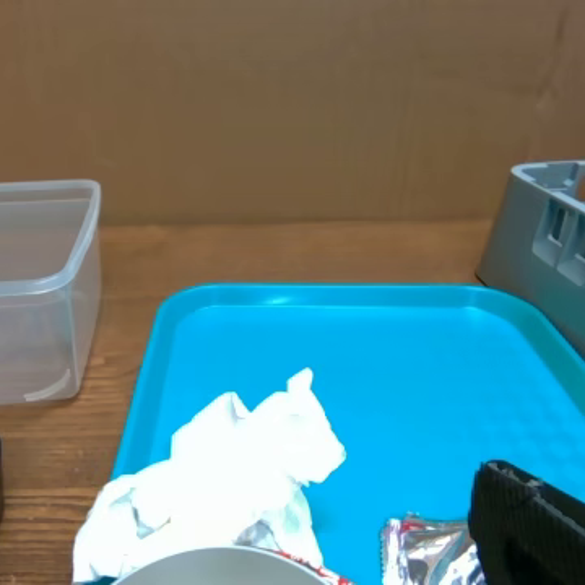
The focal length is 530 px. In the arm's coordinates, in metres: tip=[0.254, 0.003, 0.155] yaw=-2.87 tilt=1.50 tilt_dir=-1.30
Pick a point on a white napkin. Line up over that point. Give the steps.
White napkin: at (218, 496)
Spot straight below the gripper: below the image
Error right in the image: about -0.002 m
Error up in the image: about 0.095 m
Image right, in the arm's axes = (cos(yaw), sin(yaw)) = (cos(-2.87), sin(-2.87)) = (-0.963, -0.268)
Image up, in the arm's axes = (-sin(yaw), cos(yaw)) = (0.268, -0.963)
Move = error right * image right + error up * image up = -0.002 * (-0.963, -0.268) + 0.095 * (0.268, -0.963) = (0.027, -0.091) m
Target = tip + move = (0.254, 0.003) + (0.027, -0.091) = (0.281, -0.088) m
Distance to move = sqrt(0.027^2 + (-0.091)^2) = 0.095 m
Already lined up (within 0.02 m)? 0.095 >= 0.02, so no
